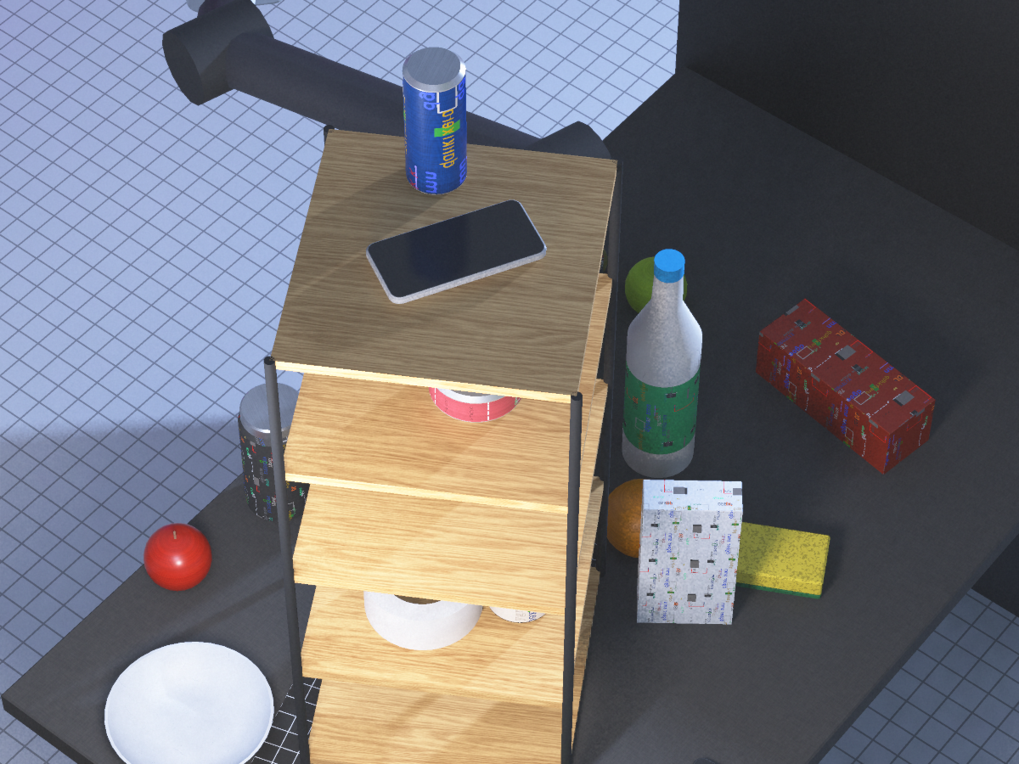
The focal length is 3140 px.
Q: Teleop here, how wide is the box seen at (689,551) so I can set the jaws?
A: 0.10 m
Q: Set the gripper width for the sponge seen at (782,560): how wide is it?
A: 0.09 m
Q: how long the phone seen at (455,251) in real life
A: 0.14 m
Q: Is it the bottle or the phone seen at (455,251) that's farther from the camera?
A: the bottle
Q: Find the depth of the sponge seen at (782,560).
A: 3.19 m
